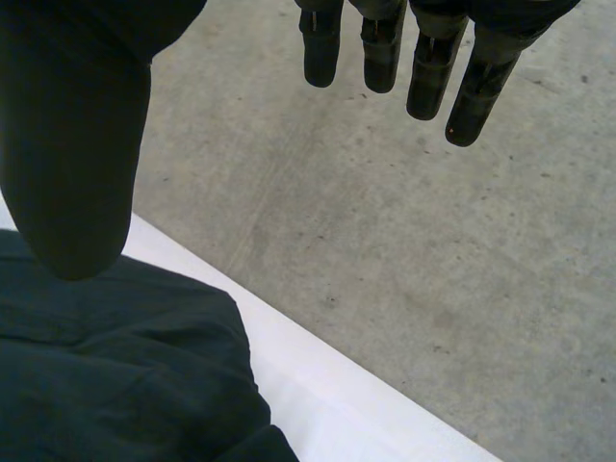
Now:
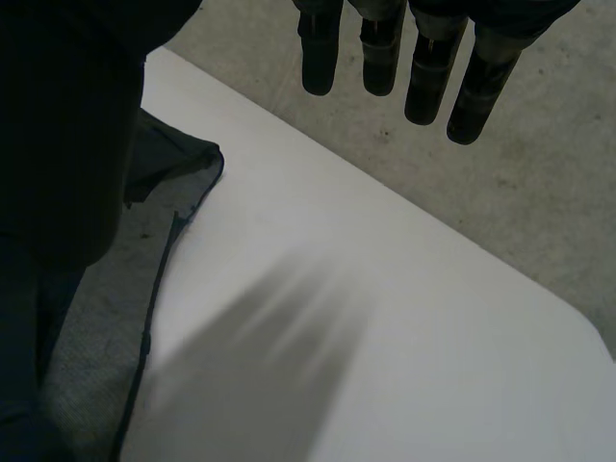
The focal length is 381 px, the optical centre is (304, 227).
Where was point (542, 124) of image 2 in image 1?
[464, 300]
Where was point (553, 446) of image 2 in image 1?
out of view
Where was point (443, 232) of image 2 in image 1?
[388, 398]
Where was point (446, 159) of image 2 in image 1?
[386, 325]
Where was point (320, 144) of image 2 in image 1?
[272, 307]
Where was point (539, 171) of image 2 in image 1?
[467, 340]
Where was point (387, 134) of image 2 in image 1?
[333, 300]
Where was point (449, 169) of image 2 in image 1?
[390, 335]
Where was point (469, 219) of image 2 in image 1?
[411, 381]
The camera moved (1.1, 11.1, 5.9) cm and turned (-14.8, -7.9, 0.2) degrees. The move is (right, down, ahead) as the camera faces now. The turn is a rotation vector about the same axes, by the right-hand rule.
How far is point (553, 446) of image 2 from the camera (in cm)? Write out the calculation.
Match in image 1: out of view, so can't triangulate
Depth ≈ 30.6 cm
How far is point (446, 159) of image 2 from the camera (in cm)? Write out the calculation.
Match in image 1: (386, 325)
Lens distortion: small
With the camera's turn undone = (386, 325) rotated by (14.8, 7.9, -0.2) degrees = (440, 226)
Parallax in y = 226 - 159 = 67 px
Pixels from centre = 226 - 227 = -1 px
Depth = (focal length × move down - pixels from centre × move ahead) / parallax = (381 × 11.1 - (-1) × 5.9) / 67 = (4229.1 - (-5.9)) / 67 = 4235 / 67 = 63.2 cm
